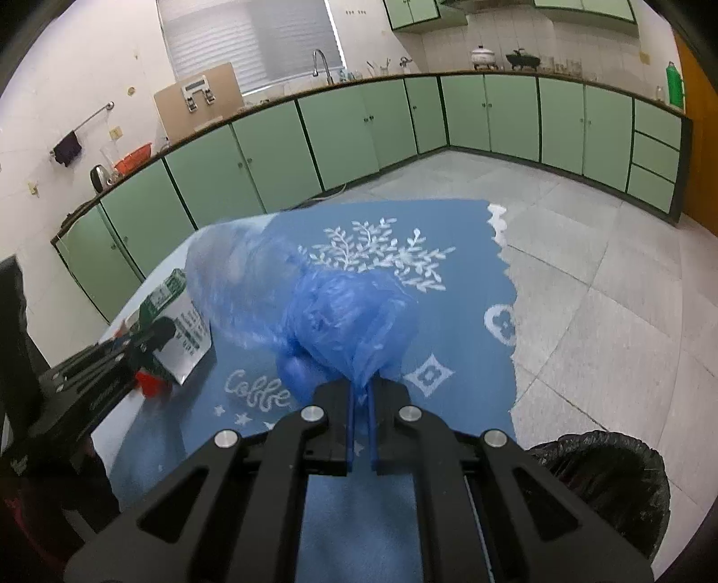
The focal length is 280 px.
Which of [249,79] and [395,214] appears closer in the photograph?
[395,214]

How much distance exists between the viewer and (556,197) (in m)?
1.257

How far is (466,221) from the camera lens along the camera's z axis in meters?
0.298

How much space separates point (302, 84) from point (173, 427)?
6.740 ft

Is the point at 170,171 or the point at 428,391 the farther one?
the point at 170,171

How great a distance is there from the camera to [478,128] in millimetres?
1845

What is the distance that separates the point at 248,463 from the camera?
63mm

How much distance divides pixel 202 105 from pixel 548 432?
2217 millimetres

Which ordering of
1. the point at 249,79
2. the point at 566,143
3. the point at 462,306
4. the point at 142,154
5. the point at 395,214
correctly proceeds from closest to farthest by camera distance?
the point at 462,306
the point at 395,214
the point at 142,154
the point at 566,143
the point at 249,79

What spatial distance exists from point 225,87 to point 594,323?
7.326ft

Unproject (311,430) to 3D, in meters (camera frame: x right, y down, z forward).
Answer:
(-0.014, 0.039, 0.071)

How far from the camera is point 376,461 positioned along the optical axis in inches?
2.60

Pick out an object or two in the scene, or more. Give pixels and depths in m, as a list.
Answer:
- carton [186,332]: 0.197 m
- blue plastic bag [332,314]: 0.108 m

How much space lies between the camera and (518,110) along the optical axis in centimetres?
144.4

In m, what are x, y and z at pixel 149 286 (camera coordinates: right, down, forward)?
(-0.381, -0.014, 0.391)

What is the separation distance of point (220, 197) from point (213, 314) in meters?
1.581

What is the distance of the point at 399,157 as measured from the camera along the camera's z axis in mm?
1985

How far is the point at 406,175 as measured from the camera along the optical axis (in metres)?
1.878
